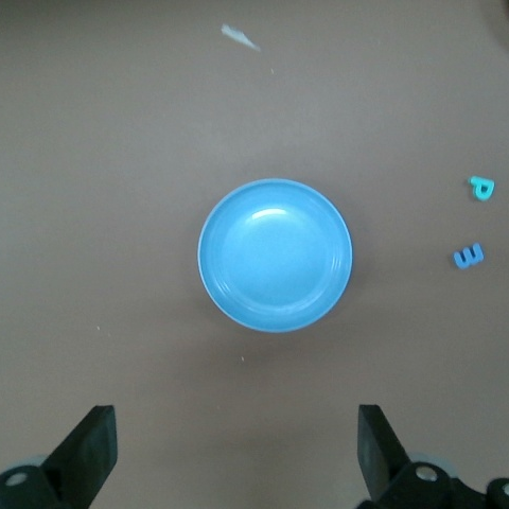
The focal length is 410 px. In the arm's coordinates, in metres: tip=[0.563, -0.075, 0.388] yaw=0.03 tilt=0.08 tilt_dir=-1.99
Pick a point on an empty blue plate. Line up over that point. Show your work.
Empty blue plate: at (274, 255)
Spot straight below the gripper: (266, 258)
Offset right in the image: about 0.010 m
Offset up in the image: about 0.005 m
Image right, in the arm's axes = (cos(yaw), sin(yaw)) = (cos(0.03), sin(0.03)) = (1.000, 0.030)
Image up, in the arm's axes = (-sin(yaw), cos(yaw)) = (-0.030, 1.000)
Move = offset right * image right + offset up * image up = 0.010 * (1.000, 0.030) + 0.005 * (-0.030, 1.000) = (0.010, 0.005) m
Goal = tip + move = (0.563, -0.075) + (0.010, 0.005) = (0.573, -0.070) m
Distance to move = sqrt(0.010^2 + 0.005^2) = 0.011 m
Lined up before the move (within 0.02 m)? 0.011 < 0.02, so yes
